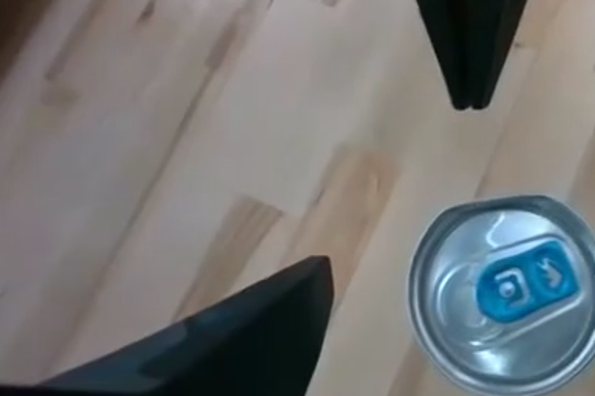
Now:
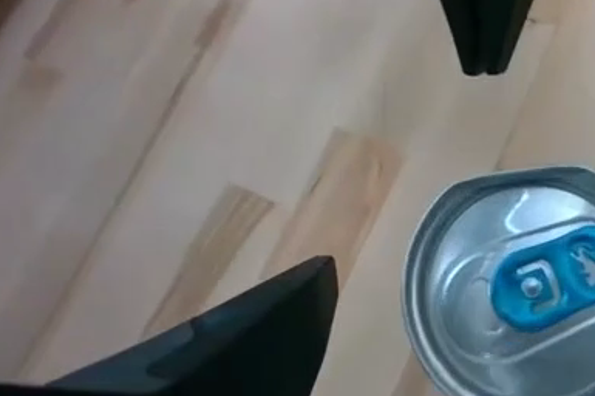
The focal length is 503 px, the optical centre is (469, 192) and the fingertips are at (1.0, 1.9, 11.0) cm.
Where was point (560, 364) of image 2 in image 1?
[529, 348]
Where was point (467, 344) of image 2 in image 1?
[458, 334]
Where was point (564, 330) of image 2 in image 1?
[532, 322]
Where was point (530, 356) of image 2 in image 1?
[506, 343]
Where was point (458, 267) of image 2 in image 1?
[450, 275]
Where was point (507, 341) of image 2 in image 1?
[488, 331]
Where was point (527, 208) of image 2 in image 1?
[503, 226]
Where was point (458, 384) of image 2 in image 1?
[451, 366]
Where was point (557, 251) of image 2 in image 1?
[526, 261]
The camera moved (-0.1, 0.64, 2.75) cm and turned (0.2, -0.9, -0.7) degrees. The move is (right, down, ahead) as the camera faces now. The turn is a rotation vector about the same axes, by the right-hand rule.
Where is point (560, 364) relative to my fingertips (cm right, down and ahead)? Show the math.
In image 1: (529, 348)
Lens distortion: small
With the camera's turn undone = (529, 348) rotated by (-0.2, 0.9, 0.7) degrees = (535, 351)
Parallax in x = 535 - 560 = -25 px
Pixels from centre = 535 - 469 = 66 px
Depth = (focal length · move right - pixels from centre · move ahead) / parallax = (503 · (-0.1) - 66 · 2.75) / (-25) = (-50.3 - 181.5) / (-25) = -231.8 / (-25) = 9.3 cm
Right of the camera = (x - centre x) · depth / focal length = (560 - 469) · 9.3 / 503 = 1.7 cm
Down from the camera = (y - centre y) · depth / focal length = (364 - 192) · 9.3 / 503 = 3.2 cm
From the fingertips = (right, down, depth) - fingertips = (1.7, 3.2, 9.3) - (1.0, 1.9, 11.0) = (0.7, 1.3, -1.7) cm
Between the fingers? yes
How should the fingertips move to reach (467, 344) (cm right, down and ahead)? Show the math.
In image 1: (458, 334)
Lens distortion: small
With the camera's turn undone = (458, 334) rotated by (-0.2, 0.9, 0.7) degrees = (464, 336)
Parallax in y = 336 - 344 = -8 px, too small to triangulate
Estimated depth ≈ 10.0 cm
Right of the camera = (x - centre x) · depth / focal length = (467 - 469) · 10.0 / 503 = 0.0 cm
Down from the camera = (y - centre y) · depth / focal length = (344 - 192) · 10.0 / 503 = 3.0 cm
From the fingertips = (right, down, depth) - fingertips = (0.0, 3.0, 10.0) - (1.0, 1.9, 11.0) = (-1.0, 1.1, -1.0) cm
Between the fingers? yes
